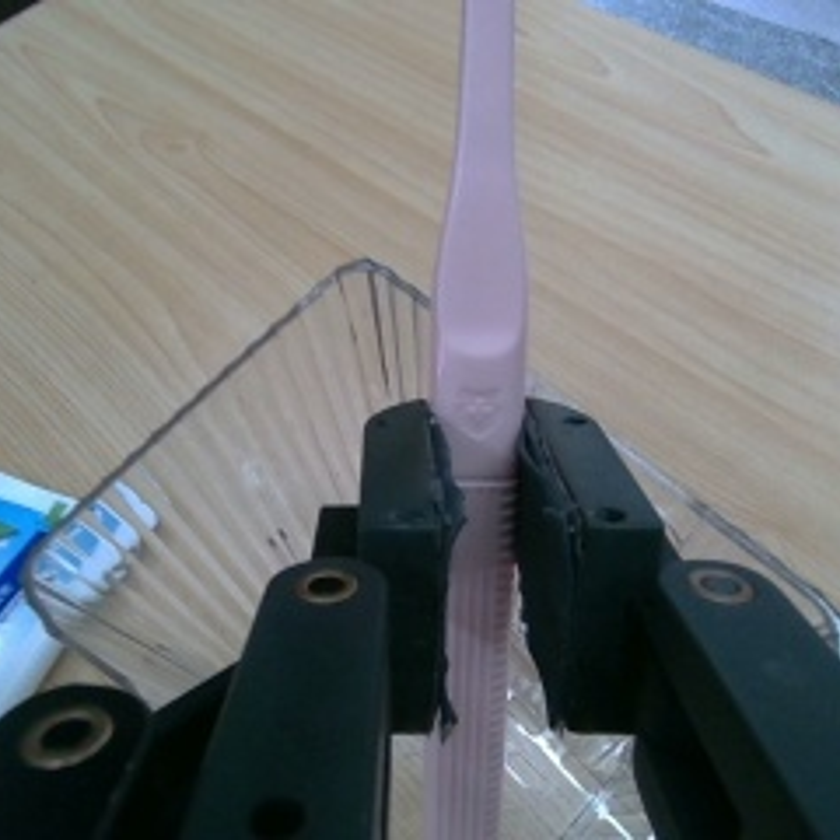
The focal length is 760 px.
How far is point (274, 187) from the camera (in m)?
0.332
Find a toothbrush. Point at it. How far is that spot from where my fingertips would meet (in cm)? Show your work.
Where the fingertips would meet: pixel (467, 477), depth ≈ 11.2 cm
Toothbrush: pixel (477, 386), depth ≈ 9.6 cm
Ahead = object depth − fingertip depth = 9.6 − 11.2 = -1.6 cm
Right of the fingertips ≈ 0.0 cm
Down from the fingertips ≈ -1.3 cm
Total distance = √(ahead² + right² + down²) = √((-1.6)² + 0.0² + (-1.3)²) = 2.1 cm
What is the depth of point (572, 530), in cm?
7.8
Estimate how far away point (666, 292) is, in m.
0.286
